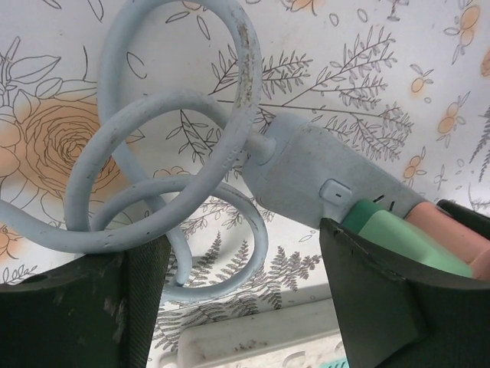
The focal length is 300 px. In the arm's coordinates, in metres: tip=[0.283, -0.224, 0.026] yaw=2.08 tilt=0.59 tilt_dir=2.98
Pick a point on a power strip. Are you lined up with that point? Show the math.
Power strip: pixel (298, 336)
Going straight down, the gripper lands at: (232, 207)
Offset right in the image ≈ 0.037 m
Offset up in the image ≈ -0.094 m
Image right, in the arm's axes = (cos(yaw), sin(yaw)) = (cos(2.08), sin(2.08)) = (-0.487, 0.873)
Image up, in the arm's axes = (-sin(yaw), cos(yaw)) = (-0.873, -0.487)
Move = offset right × image right + offset up × image up = 0.037 × (-0.487, 0.873) + (-0.094) × (-0.873, -0.487) = (0.064, 0.078) m
Target = tip + move = (0.283, -0.224) + (0.064, 0.078) = (0.347, -0.146) m
Length of the move = √(0.064² + 0.078²) = 0.101 m
Lined up (within 0.02 m)? 0.101 ≥ 0.02, so no
